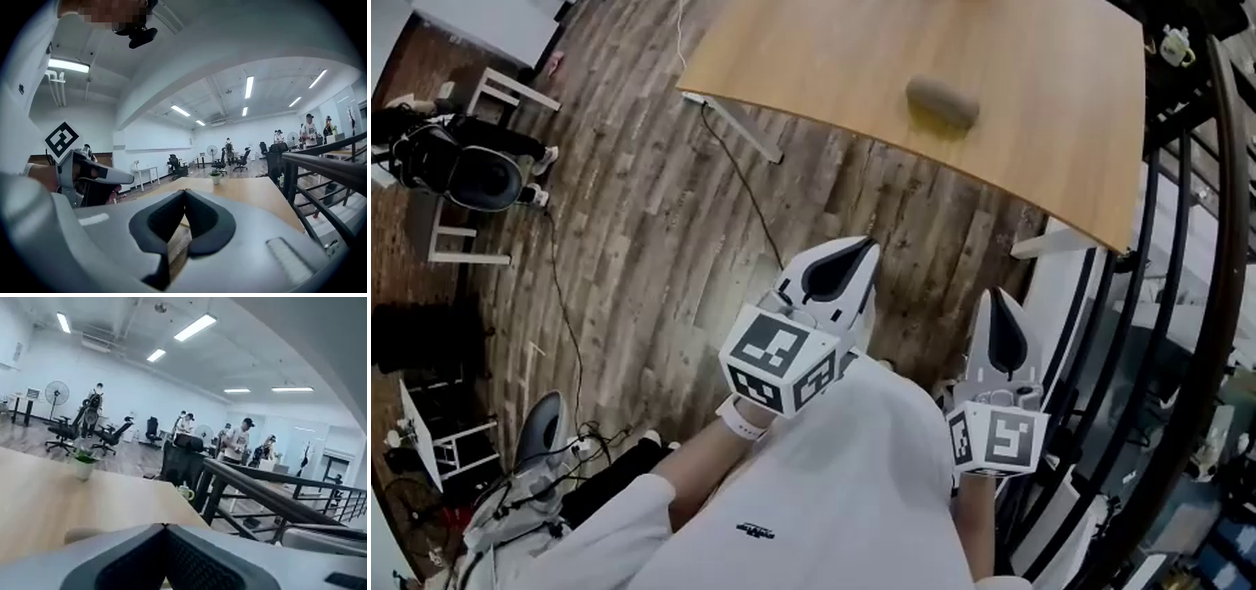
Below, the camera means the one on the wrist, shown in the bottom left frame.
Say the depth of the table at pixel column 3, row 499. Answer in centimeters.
44 centimeters
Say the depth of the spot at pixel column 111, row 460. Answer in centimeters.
367 centimeters
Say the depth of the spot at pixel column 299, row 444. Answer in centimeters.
487 centimeters
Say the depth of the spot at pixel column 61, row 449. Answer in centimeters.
315 centimeters
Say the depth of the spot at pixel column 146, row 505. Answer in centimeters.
83 centimeters
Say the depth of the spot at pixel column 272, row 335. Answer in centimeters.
345 centimeters
